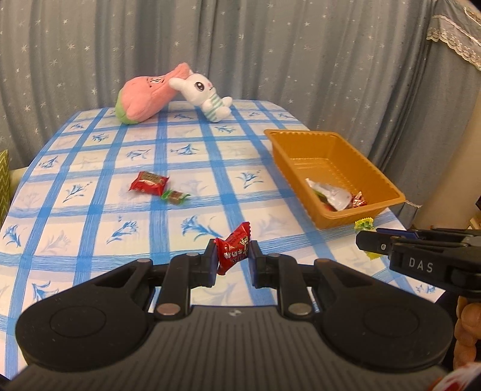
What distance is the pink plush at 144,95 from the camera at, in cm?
53.0 cm.
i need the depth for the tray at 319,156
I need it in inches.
21.2 in.
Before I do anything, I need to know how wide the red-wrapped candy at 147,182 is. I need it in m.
0.036 m.
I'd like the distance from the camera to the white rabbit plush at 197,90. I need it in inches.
21.6 in.
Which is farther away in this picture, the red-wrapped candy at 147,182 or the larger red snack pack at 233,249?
The red-wrapped candy.
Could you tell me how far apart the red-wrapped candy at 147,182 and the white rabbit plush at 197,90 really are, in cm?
31.6 cm.
